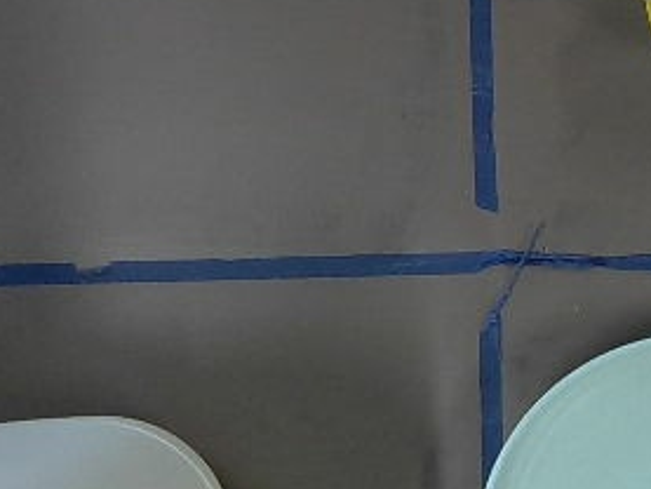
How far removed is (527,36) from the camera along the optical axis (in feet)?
1.586

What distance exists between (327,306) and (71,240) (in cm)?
12.2

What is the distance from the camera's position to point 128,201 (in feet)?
1.705

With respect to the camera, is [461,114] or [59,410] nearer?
[461,114]

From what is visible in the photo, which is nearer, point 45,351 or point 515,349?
point 515,349

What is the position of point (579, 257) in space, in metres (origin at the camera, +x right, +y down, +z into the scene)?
(0.116, 0.006, 0.490)

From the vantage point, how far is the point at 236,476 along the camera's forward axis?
1.724 feet

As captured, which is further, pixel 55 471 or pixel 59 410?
pixel 59 410

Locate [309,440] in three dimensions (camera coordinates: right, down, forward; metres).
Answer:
(-0.007, 0.092, 0.519)

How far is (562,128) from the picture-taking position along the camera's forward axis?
0.485 metres

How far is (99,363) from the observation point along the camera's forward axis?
1.738ft

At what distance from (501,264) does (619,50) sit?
0.112m

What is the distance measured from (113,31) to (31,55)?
0.039 metres

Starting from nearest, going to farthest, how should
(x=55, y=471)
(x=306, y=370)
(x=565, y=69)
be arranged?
(x=55, y=471) → (x=565, y=69) → (x=306, y=370)

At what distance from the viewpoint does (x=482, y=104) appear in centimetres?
49.0

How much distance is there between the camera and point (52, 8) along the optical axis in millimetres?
515

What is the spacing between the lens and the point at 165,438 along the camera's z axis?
0.492 metres

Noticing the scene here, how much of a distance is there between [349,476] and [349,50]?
0.650ft

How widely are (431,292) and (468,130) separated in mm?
77

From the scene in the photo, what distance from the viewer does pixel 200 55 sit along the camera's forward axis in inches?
19.97

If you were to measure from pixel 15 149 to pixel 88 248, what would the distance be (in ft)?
0.183

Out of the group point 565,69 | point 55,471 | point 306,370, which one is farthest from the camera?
point 306,370

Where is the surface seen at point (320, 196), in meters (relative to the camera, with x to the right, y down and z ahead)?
(-0.002, -0.022, 0.506)
